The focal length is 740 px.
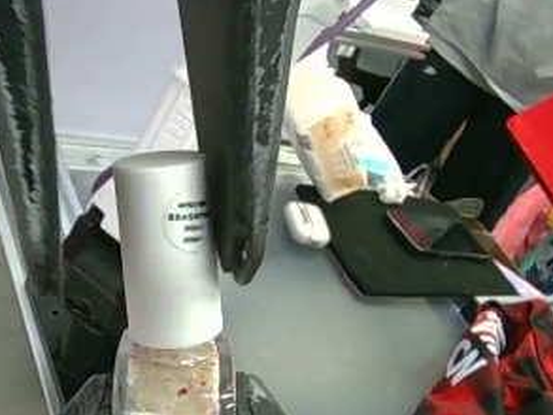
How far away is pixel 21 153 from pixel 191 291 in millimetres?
34

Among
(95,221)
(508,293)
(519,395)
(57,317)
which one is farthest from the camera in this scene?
(508,293)

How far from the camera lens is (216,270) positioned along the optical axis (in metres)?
0.119

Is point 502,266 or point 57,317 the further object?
point 502,266

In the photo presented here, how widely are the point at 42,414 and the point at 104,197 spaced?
0.175 metres

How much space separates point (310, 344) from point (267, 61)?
621 mm

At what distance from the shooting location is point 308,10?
1.377 feet

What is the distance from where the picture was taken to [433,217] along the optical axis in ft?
3.195

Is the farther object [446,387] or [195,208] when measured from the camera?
[446,387]

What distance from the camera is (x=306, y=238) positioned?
2.687 feet

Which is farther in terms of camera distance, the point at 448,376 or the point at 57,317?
the point at 448,376

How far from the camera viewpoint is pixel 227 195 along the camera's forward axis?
0.113 meters

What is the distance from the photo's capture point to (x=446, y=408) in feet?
2.078

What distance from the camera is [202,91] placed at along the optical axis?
0.126 meters

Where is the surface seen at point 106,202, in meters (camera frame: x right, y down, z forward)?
(-0.109, -0.003, 0.467)

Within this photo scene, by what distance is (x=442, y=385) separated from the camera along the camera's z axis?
69.4 cm

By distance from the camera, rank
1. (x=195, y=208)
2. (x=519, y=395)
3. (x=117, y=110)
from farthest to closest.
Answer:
(x=117, y=110), (x=519, y=395), (x=195, y=208)

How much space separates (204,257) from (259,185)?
0.047ft

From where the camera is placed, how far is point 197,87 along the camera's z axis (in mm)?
130

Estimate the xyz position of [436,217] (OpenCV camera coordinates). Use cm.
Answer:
(20.0, 1.6, 97.7)

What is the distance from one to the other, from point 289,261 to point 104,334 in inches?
13.07

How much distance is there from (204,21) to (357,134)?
2.431 ft

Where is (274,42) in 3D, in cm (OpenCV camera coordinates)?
(-0.1, -2.3, 10.8)
